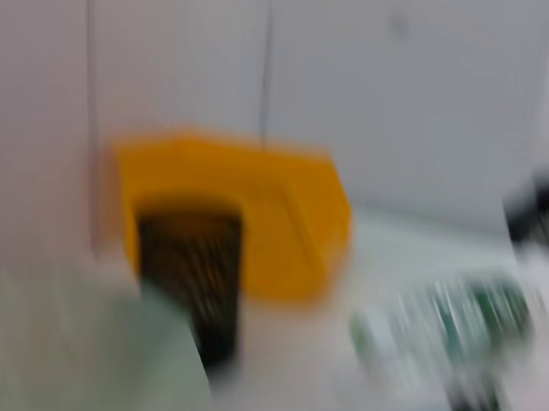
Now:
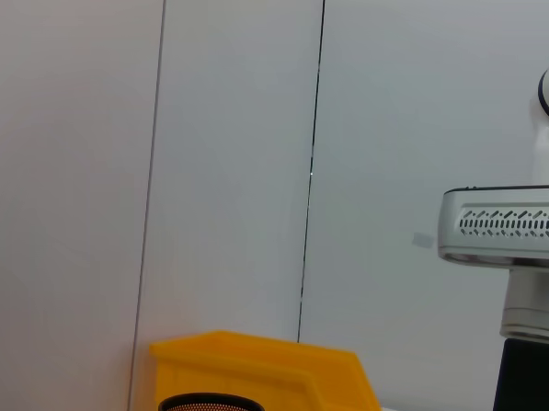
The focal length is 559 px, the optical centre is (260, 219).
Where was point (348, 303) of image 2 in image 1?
[316, 107]
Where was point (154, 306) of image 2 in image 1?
[111, 105]
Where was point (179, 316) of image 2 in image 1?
[140, 117]
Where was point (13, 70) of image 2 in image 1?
out of view
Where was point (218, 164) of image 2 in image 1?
out of view
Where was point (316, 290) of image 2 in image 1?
[282, 92]
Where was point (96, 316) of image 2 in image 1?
[47, 114]
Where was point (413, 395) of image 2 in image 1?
[374, 197]
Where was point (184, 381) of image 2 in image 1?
[152, 184]
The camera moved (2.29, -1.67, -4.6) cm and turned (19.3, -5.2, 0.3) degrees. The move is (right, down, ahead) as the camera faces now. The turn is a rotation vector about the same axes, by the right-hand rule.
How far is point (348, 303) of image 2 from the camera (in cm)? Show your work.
Match in image 1: (316, 107)
Lens distortion: small
Corrected for the turn = (316, 107) rotated by (-19.3, 5.2, -0.3) degrees = (367, 297)
Shift in x = 367 - 348 = 19 px
Pixels from centre = 367 - 260 = 107 px
Depth = (focal length * move right - pixels from centre * move ahead) / shift = (559 * 2.29 - 107 * (-4.6)) / 19 = (1280.11 - (-492.2)) / 19 = 1772.31 / 19 = 93.3 cm
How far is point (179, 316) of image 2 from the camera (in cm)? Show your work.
Match in image 1: (140, 117)
Lens distortion: small
Corrected for the turn = (140, 117) rotated by (-19.3, 5.2, -0.3) degrees = (193, 308)
Shift in x = 193 - 179 = 14 px
Pixels from centre = 193 - 260 = -67 px
Depth = (focal length * move right - pixels from centre * move ahead) / shift = (559 * 2.29 - (-67) * (-4.6)) / 14 = (1280.11 - 308.2) / 14 = 971.91 / 14 = 69.4 cm
